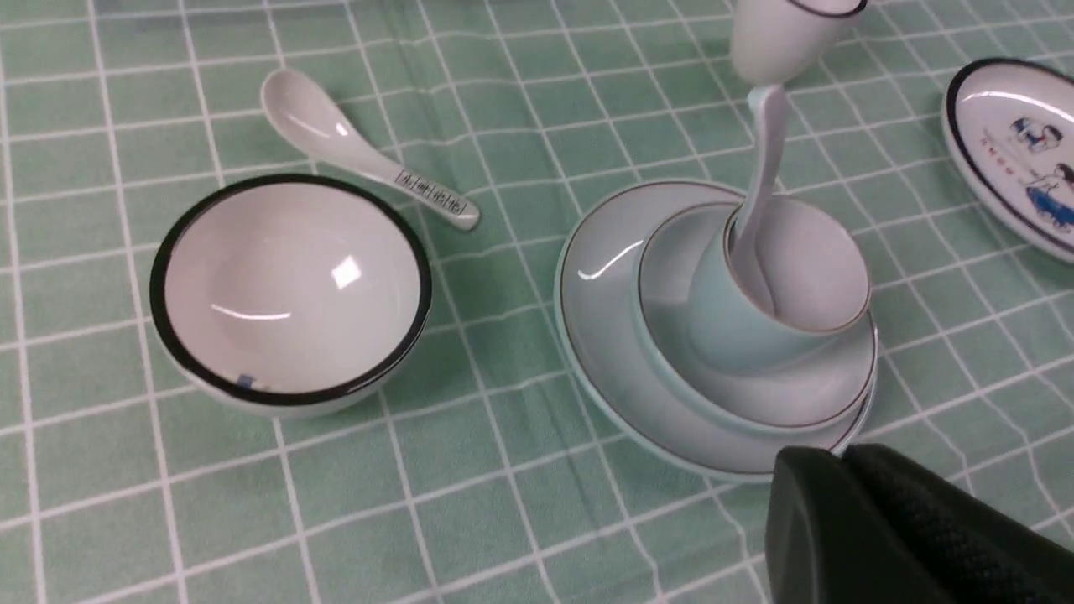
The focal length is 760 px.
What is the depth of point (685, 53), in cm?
54.2
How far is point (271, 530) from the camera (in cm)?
32.0
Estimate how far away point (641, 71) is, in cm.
52.2
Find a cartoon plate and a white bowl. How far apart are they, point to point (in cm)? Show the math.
Cartoon plate: at (1008, 99), depth ≈ 59.0 cm
White bowl: at (292, 283), depth ≈ 34.8 cm
Difference across the image ≈ 50.1 cm
Depth difference = 59.0 - 34.8 = 24.2 cm
Total distance = √(difference across the image² + depth difference²) = √(50.1² + 24.2²) = 55.6 cm
